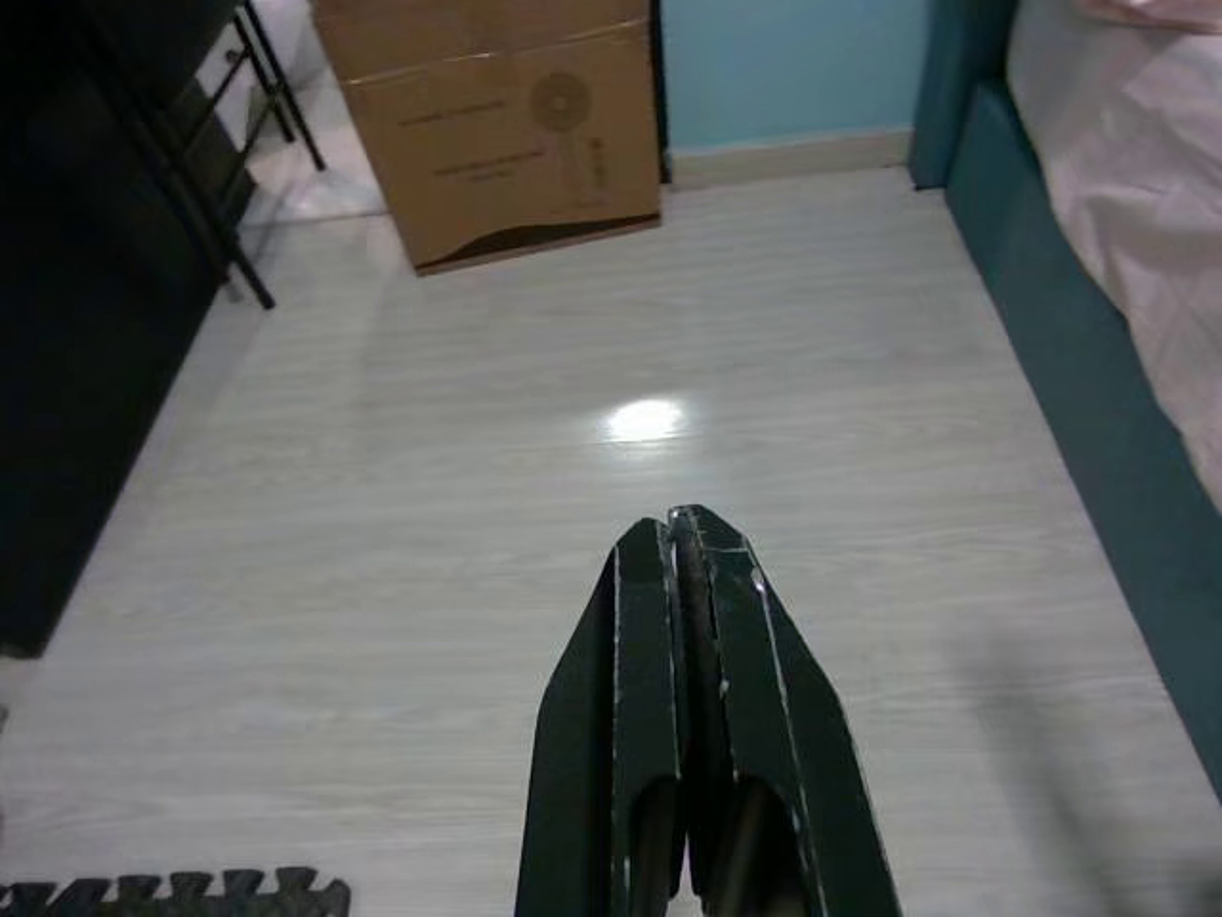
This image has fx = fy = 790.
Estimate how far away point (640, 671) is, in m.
0.074
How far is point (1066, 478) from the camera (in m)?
0.935
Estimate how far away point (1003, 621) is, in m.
0.852
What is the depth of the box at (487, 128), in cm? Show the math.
Real size ≈ 40.6 cm
Endpoints: (362, 137), (653, 117)
Size in pixels = √((653 - 362)² + (137 - 117)²) = 292 px
Depth = focal length × real size / size in pixels = 790 × 40.6 / 292 = 109.8 cm
